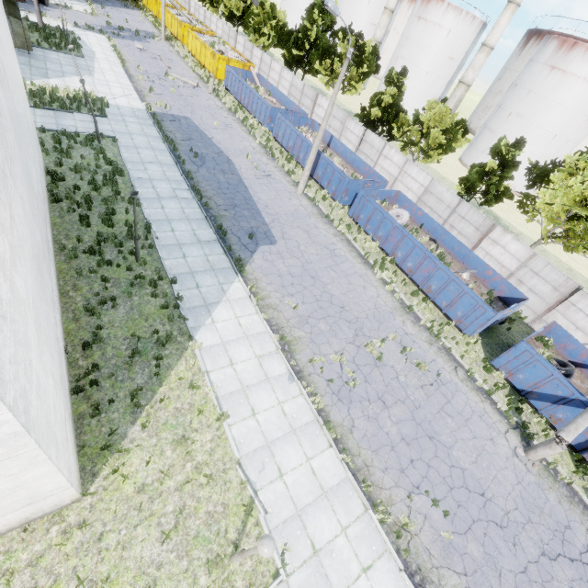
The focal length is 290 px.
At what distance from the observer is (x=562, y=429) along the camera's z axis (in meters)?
11.7

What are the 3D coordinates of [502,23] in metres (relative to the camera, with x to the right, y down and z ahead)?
(29.31, -38.11, 41.41)

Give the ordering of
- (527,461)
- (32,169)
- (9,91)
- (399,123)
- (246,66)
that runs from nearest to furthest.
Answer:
1. (9,91)
2. (32,169)
3. (527,461)
4. (399,123)
5. (246,66)

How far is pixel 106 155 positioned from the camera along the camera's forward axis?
1728 cm

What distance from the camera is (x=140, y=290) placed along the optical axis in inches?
465

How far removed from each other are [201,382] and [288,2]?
339 ft

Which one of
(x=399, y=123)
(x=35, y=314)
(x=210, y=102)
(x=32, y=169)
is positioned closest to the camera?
(x=35, y=314)

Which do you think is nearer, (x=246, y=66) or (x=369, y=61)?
(x=369, y=61)

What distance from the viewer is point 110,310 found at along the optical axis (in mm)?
10828

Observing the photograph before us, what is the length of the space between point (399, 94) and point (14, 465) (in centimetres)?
4165

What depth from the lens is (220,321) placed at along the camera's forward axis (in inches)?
475

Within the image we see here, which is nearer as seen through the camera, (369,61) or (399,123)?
(399,123)

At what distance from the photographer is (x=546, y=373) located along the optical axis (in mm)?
13625

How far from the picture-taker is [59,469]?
5469mm

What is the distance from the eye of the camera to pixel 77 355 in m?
9.39

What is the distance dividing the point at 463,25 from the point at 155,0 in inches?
2025

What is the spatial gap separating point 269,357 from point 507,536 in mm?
10002

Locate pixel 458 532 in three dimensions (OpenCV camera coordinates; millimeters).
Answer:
(5289, 7647, 9430)

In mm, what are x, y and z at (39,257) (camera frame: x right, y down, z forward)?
(-6853, -975, 7902)

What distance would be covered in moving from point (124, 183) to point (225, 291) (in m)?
9.24

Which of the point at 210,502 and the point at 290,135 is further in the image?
the point at 290,135

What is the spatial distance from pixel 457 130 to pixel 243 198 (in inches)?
794

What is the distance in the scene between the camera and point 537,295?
19219 mm
